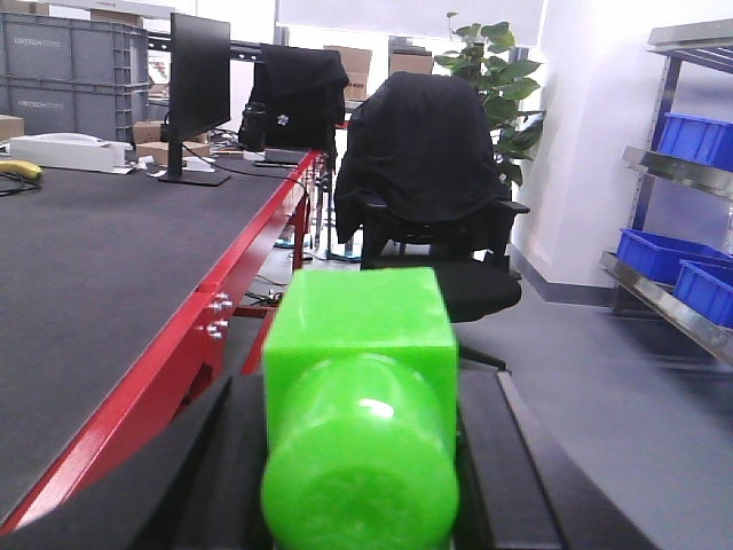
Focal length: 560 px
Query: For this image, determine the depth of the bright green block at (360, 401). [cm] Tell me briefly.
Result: The bright green block at (360, 401) has a depth from the camera of 8.0 cm.
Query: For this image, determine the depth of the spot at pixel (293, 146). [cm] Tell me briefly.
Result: The spot at pixel (293, 146) has a depth from the camera of 232.2 cm.
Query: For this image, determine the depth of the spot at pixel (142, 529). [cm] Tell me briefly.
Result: The spot at pixel (142, 529) has a depth from the camera of 6.7 cm.
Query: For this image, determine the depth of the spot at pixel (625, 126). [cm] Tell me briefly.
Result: The spot at pixel (625, 126) has a depth from the camera of 247.5 cm.
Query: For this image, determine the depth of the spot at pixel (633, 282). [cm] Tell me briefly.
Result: The spot at pixel (633, 282) has a depth from the camera of 231.5 cm.
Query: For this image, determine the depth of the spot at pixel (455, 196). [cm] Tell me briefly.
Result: The spot at pixel (455, 196) has a depth from the camera of 205.5 cm.
